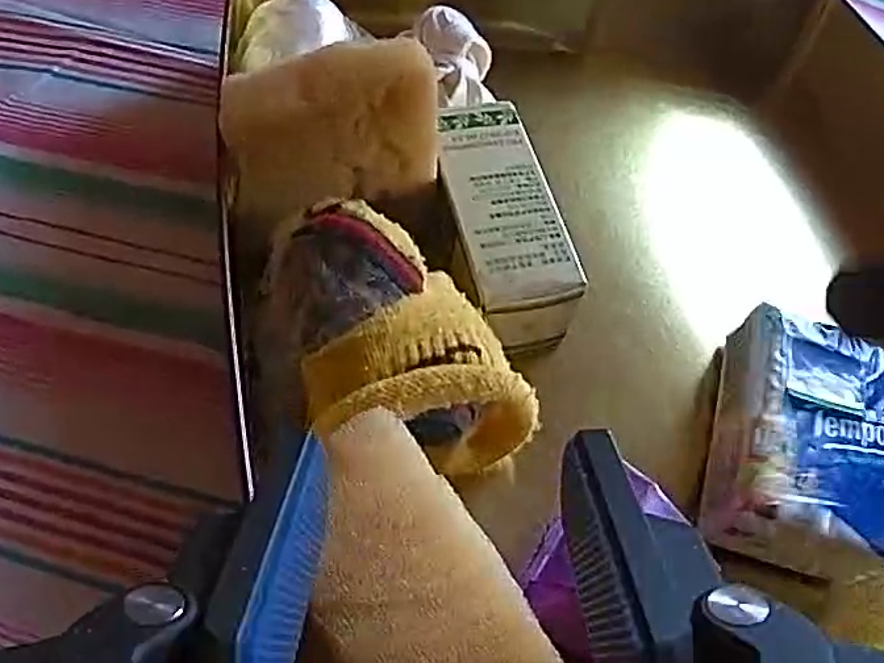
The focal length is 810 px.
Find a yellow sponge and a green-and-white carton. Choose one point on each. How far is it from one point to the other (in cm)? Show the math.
Yellow sponge: pixel (330, 134), depth ≈ 20.6 cm
Green-and-white carton: pixel (508, 226), depth ≈ 22.4 cm
Offset across the image ≈ 5.3 cm
Depth offset = 22.4 − 20.6 = 1.8 cm
Total distance = √(offset across the image² + depth offset²) = √(5.3² + 1.8²) = 5.6 cm
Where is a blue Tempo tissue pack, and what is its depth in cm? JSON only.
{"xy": [810, 457], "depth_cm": 18.6}
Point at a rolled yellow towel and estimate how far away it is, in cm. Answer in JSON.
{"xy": [422, 614], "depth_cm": 12.9}
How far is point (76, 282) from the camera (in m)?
0.230
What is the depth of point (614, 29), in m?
0.343
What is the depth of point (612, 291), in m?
0.262
